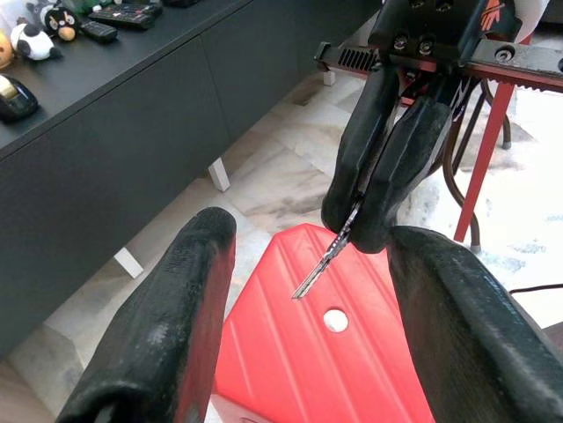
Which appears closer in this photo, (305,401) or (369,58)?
(369,58)

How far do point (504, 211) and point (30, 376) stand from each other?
4.396ft

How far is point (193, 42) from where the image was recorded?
2.640 ft

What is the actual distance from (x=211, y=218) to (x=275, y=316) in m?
0.383

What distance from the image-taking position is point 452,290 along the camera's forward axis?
0.217 ft

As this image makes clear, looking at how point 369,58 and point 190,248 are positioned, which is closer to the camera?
point 190,248

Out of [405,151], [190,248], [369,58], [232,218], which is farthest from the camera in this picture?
[369,58]

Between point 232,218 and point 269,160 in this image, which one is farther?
point 269,160

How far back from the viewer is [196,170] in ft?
3.086

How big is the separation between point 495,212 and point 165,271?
1.123 m

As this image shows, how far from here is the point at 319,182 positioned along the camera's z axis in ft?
3.870

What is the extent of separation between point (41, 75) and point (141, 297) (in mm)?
883

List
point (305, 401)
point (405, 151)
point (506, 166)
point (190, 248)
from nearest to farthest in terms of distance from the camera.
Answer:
1. point (190, 248)
2. point (405, 151)
3. point (305, 401)
4. point (506, 166)

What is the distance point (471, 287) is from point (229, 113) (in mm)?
957

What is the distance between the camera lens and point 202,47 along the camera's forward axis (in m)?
0.827

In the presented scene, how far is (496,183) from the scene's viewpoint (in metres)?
1.065

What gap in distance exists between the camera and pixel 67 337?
0.966 metres

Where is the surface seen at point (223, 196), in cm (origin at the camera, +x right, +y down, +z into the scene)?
(-19.6, -5.3, 120.6)

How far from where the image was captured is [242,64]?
93.8 cm

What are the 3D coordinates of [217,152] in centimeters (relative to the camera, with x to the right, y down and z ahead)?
(-17.6, -16.3, 97.8)

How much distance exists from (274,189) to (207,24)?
0.537 m

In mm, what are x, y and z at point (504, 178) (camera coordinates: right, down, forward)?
(675, -102, 1073)

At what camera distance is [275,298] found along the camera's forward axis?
0.466 metres
